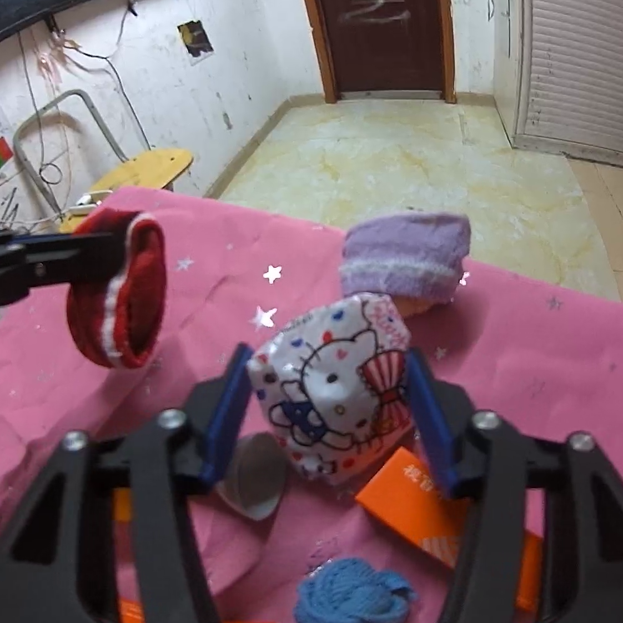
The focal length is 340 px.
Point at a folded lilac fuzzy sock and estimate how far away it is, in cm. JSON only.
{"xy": [406, 257], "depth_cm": 13.8}
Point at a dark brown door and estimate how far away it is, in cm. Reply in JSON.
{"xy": [378, 7], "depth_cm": 165.2}
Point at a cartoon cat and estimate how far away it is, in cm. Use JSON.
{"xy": [333, 390], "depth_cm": 10.2}
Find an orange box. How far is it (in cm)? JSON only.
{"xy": [411, 501], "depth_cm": 8.6}
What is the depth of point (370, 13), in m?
1.697
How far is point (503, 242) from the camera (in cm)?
114.6
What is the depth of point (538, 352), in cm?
13.0
